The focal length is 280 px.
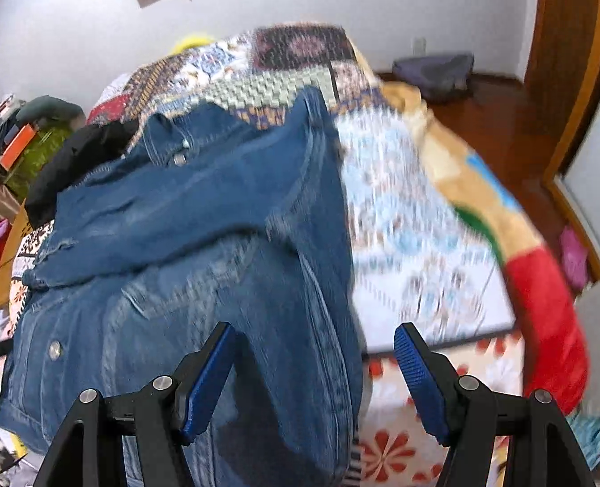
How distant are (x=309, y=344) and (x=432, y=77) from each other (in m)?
1.461

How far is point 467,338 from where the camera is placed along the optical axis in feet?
0.398

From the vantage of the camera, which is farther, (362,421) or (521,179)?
(521,179)

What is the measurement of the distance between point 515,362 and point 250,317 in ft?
0.484

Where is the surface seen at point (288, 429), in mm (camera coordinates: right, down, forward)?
(-6, 77, 96)

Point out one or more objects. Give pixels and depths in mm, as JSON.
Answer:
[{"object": "patchwork quilt", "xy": [415, 249], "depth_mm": 151}, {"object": "denim jacket", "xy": [214, 249], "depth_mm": 161}]

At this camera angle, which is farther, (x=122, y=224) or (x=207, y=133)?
(x=207, y=133)

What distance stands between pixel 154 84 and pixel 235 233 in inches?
27.99

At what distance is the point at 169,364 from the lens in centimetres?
11.8

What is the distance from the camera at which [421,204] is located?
18.5cm

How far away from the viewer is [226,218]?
0.583 feet

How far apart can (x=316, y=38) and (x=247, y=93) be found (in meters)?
0.322

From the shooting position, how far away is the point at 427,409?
2.60 inches

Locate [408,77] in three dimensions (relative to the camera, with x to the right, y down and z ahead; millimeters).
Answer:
(539, -858, 1148)

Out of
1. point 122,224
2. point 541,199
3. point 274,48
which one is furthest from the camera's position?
point 541,199

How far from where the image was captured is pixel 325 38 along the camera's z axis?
1.914ft

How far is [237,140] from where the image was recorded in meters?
0.353

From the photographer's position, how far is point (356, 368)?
11.3cm
